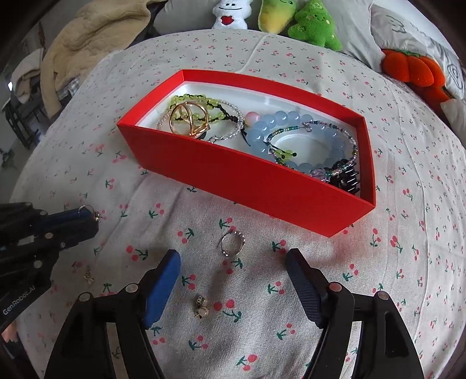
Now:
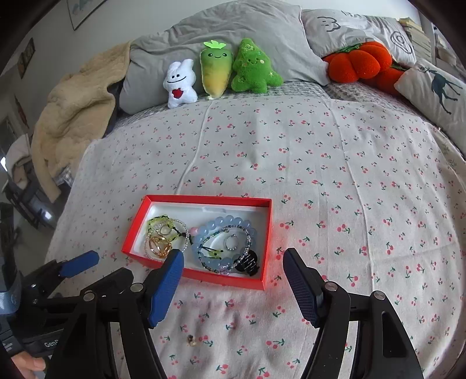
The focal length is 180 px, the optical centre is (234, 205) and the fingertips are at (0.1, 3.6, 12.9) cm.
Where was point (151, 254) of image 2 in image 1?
[170, 131]
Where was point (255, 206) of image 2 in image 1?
[340, 119]
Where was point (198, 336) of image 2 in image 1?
[214, 301]
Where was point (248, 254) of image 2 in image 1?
[353, 161]
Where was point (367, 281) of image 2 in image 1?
[424, 259]
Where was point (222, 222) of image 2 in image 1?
[297, 119]
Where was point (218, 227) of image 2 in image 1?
[292, 123]
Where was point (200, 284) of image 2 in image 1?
[232, 206]
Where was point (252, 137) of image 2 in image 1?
[315, 71]
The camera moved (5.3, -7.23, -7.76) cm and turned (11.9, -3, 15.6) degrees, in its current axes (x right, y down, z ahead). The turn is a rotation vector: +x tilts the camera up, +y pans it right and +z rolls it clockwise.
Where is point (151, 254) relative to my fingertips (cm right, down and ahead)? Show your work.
Match in image 1: (170, 131)
Lens distortion: too large to triangulate
Estimated depth ≈ 20.2 cm
Right of the camera ≈ -10.3 cm
Down from the camera ≈ 6.1 cm
From the fingertips = (right, down, depth) − fingertips = (-10.3, 6.1, 20.2) − (0.1, 3.6, 12.9) = (-10.4, 2.5, 7.3) cm
Between the fingers? no
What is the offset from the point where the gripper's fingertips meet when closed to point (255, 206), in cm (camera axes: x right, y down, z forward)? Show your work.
Match in image 1: (340, 119)
Lens distortion: too large to triangulate
Estimated depth ≈ 21.1 cm
Right of the camera = (x − centre x) × depth / focal length = (255 − 234) × 21.1 / 180 = 2.5 cm
Down from the camera = (y − centre y) × depth / focal length = (206 − 205) × 21.1 / 180 = 0.1 cm
From the fingertips = (right, down, depth) − fingertips = (2.5, 0.1, 21.1) − (0.1, 3.6, 12.9) = (2.4, -3.5, 8.2) cm
Between the fingers? no
